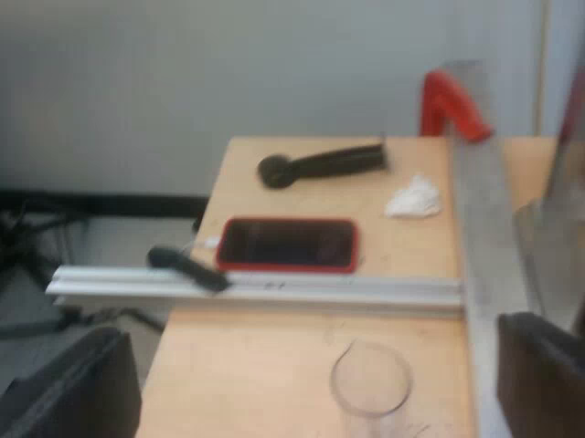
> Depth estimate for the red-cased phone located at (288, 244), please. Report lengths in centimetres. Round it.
59
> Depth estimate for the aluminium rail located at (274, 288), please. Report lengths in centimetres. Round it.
53
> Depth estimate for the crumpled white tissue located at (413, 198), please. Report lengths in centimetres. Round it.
61
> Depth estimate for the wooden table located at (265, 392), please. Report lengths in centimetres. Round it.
49
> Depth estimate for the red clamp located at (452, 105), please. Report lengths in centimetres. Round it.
65
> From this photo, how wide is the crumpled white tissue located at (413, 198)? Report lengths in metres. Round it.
0.05
